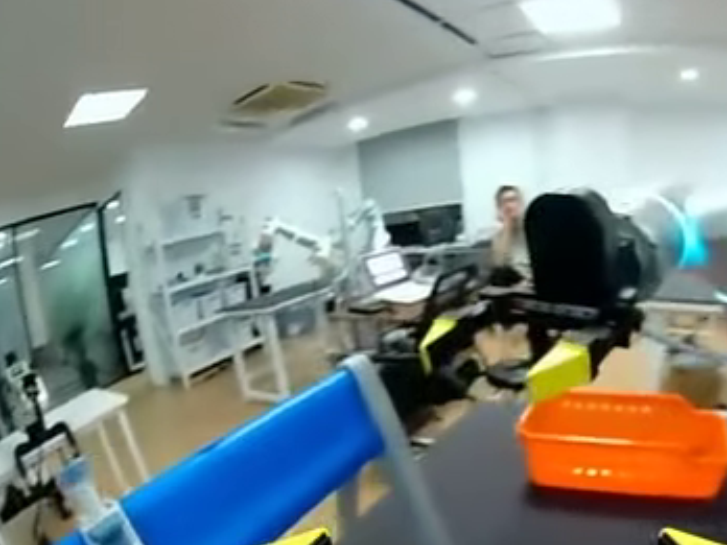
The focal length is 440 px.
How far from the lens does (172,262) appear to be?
14.779 ft

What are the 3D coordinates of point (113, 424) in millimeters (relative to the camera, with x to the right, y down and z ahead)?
(-2404, 1181, 3481)

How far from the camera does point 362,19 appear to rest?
2749mm

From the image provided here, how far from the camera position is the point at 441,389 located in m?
1.675

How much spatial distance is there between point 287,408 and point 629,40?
4004mm

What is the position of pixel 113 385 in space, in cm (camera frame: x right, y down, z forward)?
(-324.8, 114.9, 486.7)

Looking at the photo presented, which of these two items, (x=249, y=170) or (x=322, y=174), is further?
(x=322, y=174)

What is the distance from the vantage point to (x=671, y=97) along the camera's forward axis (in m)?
3.989

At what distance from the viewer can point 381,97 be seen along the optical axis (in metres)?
4.295

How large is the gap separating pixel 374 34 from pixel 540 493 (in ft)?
10.802

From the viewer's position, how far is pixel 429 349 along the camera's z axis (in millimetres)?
297

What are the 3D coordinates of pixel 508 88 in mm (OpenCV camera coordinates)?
(1408, -2068, 4380)

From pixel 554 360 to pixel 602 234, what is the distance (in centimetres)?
11.3

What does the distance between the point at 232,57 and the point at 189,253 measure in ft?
7.678

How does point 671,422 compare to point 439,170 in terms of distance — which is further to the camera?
point 439,170

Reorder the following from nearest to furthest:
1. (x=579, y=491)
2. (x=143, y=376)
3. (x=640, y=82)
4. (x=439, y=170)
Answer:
(x=579, y=491) < (x=640, y=82) < (x=143, y=376) < (x=439, y=170)

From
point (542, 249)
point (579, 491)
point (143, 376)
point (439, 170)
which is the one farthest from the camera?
point (439, 170)

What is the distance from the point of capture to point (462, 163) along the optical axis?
5.763m

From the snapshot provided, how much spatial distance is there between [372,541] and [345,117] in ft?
16.615

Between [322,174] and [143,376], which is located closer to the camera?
[143,376]

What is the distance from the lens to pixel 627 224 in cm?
31.9

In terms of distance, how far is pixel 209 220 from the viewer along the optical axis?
4871mm

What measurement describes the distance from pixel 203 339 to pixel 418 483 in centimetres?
453.5
